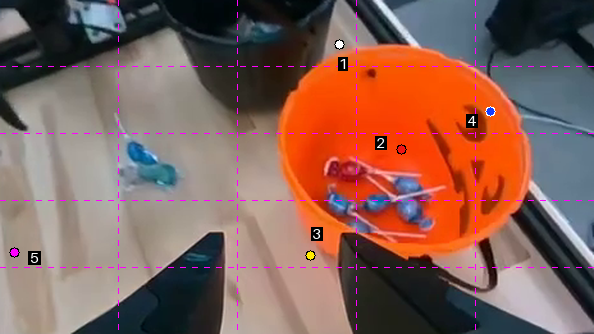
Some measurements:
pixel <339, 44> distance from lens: 54cm
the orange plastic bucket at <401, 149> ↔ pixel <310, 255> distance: 14cm
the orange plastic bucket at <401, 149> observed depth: 44cm
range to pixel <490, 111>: 34cm
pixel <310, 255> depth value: 41cm
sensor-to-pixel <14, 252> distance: 41cm
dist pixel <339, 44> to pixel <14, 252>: 45cm
